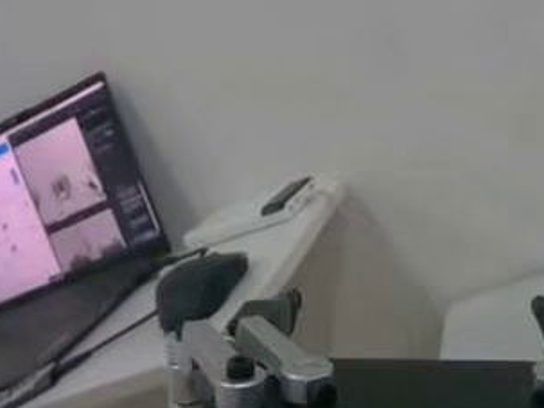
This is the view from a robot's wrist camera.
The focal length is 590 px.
Give a pixel on the laptop, and its distance along the optical axis in centimeters.
=> 26,214, 90.3 cm
So how far is the spot at pixel 350,329 from the spot at pixel 6,299? Report lengths in centimeters.
=> Around 50.3 cm
